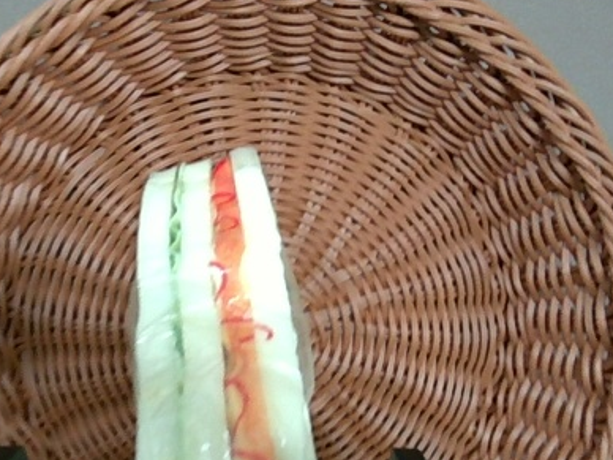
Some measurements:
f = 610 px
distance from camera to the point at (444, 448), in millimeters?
275 mm.
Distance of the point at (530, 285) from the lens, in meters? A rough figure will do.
0.27 m.
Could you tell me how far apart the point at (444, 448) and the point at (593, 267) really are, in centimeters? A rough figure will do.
10 cm.
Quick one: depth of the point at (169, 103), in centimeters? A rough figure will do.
26 cm.
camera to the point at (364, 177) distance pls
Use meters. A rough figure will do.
0.27 m.
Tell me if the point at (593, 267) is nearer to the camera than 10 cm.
Nope.
